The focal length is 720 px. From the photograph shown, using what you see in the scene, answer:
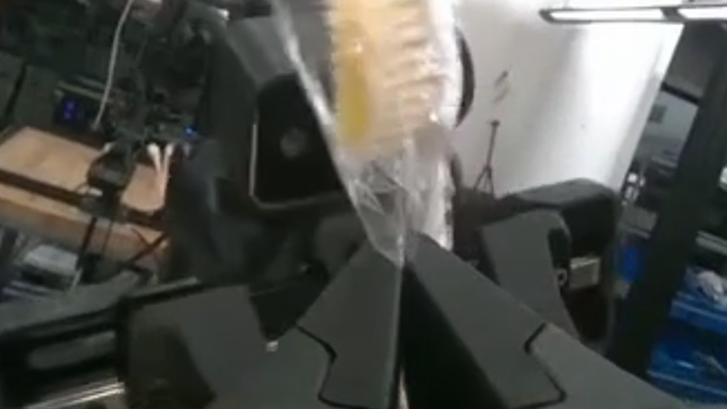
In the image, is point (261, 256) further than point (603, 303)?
No

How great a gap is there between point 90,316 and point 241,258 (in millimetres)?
50

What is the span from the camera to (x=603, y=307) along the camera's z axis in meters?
0.243

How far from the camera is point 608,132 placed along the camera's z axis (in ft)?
15.198

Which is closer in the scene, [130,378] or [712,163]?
[130,378]

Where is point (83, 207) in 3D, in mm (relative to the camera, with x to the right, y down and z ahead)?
(-718, 7, 1820)

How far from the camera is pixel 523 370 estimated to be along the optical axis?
0.219 ft

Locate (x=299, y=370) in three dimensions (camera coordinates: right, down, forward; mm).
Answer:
(-6, 15, 66)

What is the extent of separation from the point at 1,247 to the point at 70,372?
9.424 ft

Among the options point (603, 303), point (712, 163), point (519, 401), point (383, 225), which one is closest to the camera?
point (519, 401)

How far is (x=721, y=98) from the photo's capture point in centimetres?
72.1

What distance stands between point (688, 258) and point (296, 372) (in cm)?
75.1

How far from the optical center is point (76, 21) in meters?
4.197

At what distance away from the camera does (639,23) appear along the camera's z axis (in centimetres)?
445.6

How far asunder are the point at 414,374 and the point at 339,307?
18mm

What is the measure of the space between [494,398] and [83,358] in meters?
0.141

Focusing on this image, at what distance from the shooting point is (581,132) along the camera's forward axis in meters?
4.786

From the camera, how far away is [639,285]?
2.455 feet

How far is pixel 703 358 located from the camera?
510.5 centimetres

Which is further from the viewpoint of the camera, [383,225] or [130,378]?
[130,378]

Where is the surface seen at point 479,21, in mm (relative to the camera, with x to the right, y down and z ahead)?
(820, -1310, 5070)

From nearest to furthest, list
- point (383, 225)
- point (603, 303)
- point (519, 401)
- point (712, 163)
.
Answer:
point (519, 401) → point (383, 225) → point (603, 303) → point (712, 163)

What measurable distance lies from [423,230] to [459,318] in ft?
0.087
